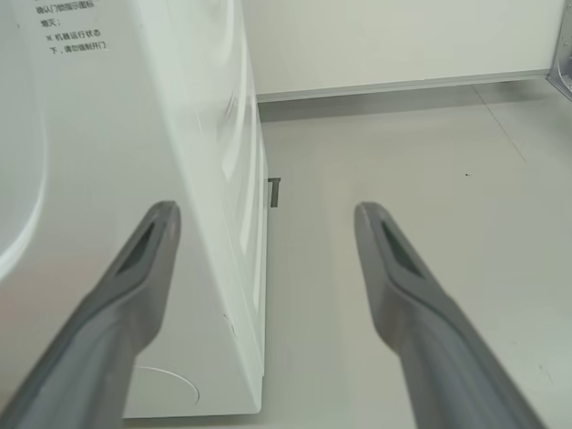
From the lens, the surface at column 230, row 120 is about 45.0 centimetres away.
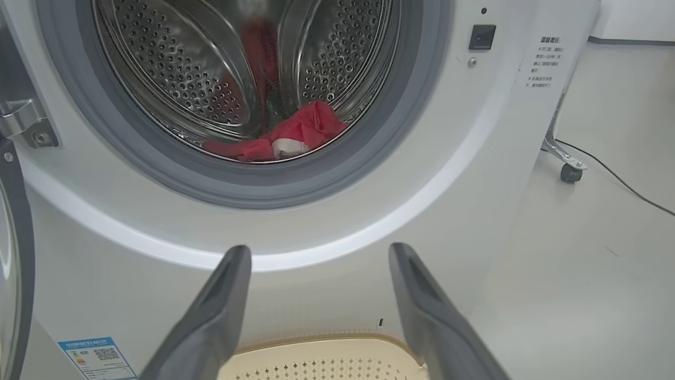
From the lens, the cream basket located at column 322, row 379 is about 43.6 centimetres away.
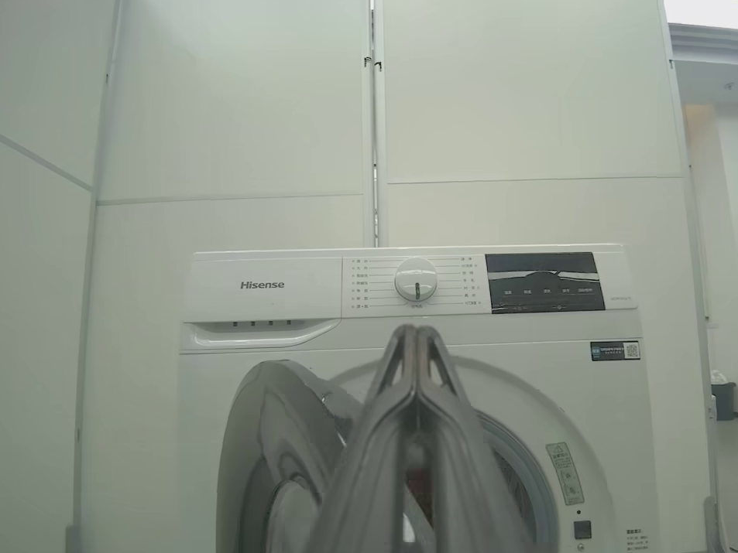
From the lens, the washing machine located at column 262, row 286 is about 47.4 centimetres away.
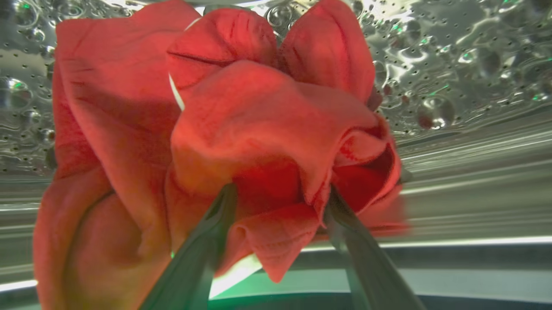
From the lens, the surface at column 375, row 283 is about 5.7 centimetres away.
